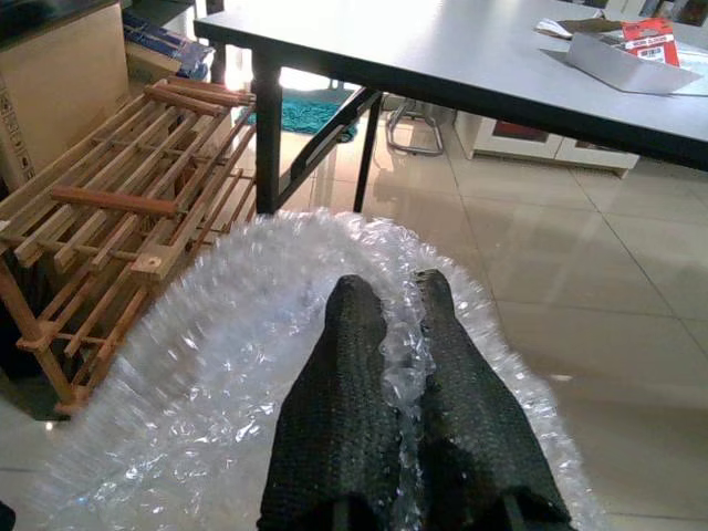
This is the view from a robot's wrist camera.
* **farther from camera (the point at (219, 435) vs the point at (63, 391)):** point at (63, 391)
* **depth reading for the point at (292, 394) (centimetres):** 6.5
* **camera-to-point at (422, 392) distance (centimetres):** 6.5
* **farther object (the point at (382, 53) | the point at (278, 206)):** point at (278, 206)
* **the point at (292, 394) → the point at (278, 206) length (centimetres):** 60.9
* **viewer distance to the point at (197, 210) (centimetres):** 62.4
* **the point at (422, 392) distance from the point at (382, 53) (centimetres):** 42.8
